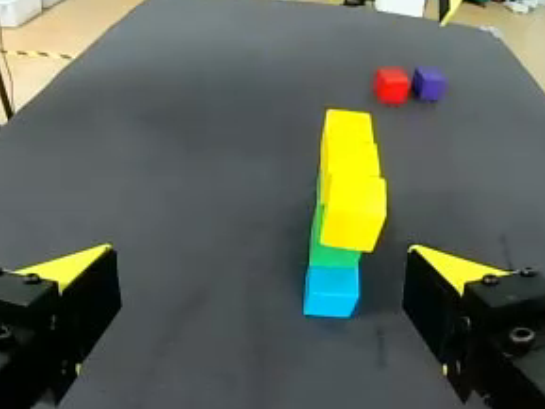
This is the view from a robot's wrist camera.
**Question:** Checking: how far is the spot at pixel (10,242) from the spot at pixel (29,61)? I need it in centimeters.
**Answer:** 228

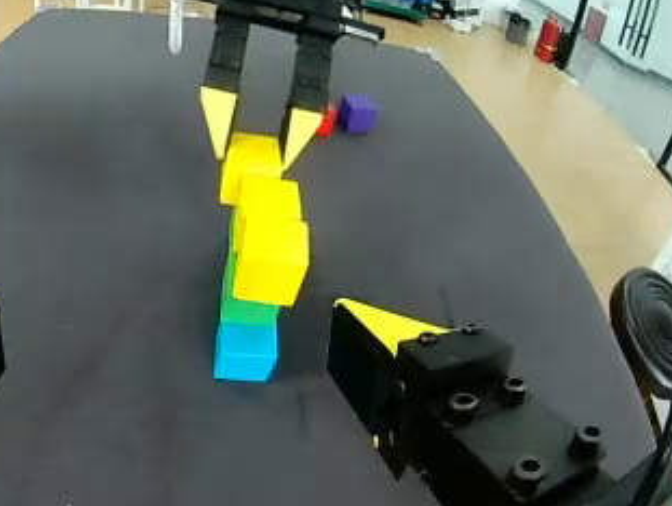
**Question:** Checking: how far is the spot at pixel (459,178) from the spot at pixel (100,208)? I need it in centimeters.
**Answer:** 35

